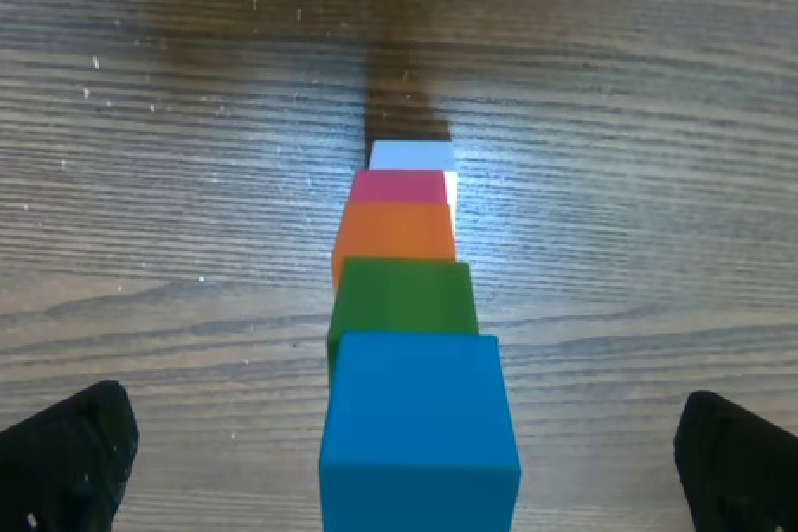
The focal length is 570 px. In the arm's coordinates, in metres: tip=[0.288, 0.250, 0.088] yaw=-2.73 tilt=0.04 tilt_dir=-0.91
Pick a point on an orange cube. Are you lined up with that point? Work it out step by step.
Orange cube: at (388, 229)
Going straight down, the gripper lands at: (404, 419)
Gap right in the picture ≈ -0.005 m
Gap up in the picture ≈ 0.019 m
Picture right, in the arm's axes = (cos(yaw), sin(yaw)) = (cos(-2.73), sin(-2.73)) = (-0.916, -0.400)
Picture up, in the arm's axes = (-sin(yaw), cos(yaw)) = (0.400, -0.916)
Move = gap right · picture right + gap up · picture up = -0.005 · (-0.916, -0.400) + 0.019 · (0.400, -0.916) = (0.012, -0.015) m
Target = tip + move = (0.288, 0.250) + (0.012, -0.015) = (0.300, 0.235) m
Length of the move = √(0.012² + (-0.015)²) = 0.019 m
Lined up (within 0.02 m)? 0.019 < 0.02, so yes
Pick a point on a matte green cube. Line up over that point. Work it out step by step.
Matte green cube: at (402, 297)
Going straight down, the gripper lands at: (404, 419)
Gap right in the picture ≈ 0.000 m
Gap up in the picture ≈ 0.014 m
Picture right, in the arm's axes = (cos(yaw), sin(yaw)) = (cos(-2.73), sin(-2.73)) = (-0.916, -0.400)
Picture up, in the arm's axes = (-sin(yaw), cos(yaw)) = (0.400, -0.916)
Move = gap right · picture right + gap up · picture up = 0.000 · (-0.916, -0.400) + 0.014 · (0.400, -0.916) = (0.006, -0.013) m
Target = tip + move = (0.288, 0.250) + (0.006, -0.013) = (0.294, 0.237) m
Length of the move = √(0.006² + (-0.013)²) = 0.014 m
Lined up before moving (within 0.02 m)? 0.014 < 0.02, so yes
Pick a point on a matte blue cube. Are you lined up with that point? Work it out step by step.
Matte blue cube: at (433, 479)
Going straight down, the gripper lands at: (404, 419)
Gap right in the picture ≈ 0.005 m
Gap up in the picture ≈ 0.006 m (measured parallel to the ground, though from here the point appears below the landing spot)
Picture right, in the arm's axes = (cos(yaw), sin(yaw)) = (cos(-2.73), sin(-2.73)) = (-0.916, -0.400)
Picture up, in the arm's axes = (-sin(yaw), cos(yaw)) = (0.400, -0.916)
Move = gap right · picture right + gap up · picture up = 0.005 · (-0.916, -0.400) + 0.006 · (0.400, -0.916) = (-0.002, -0.007) m
Target = tip + move = (0.288, 0.250) + (-0.002, -0.007) = (0.286, 0.243) m
Length of the move = √((-0.002)² + (-0.007)²) = 0.007 m
Lined up (within 0.02 m)? 0.007 < 0.02, so yes
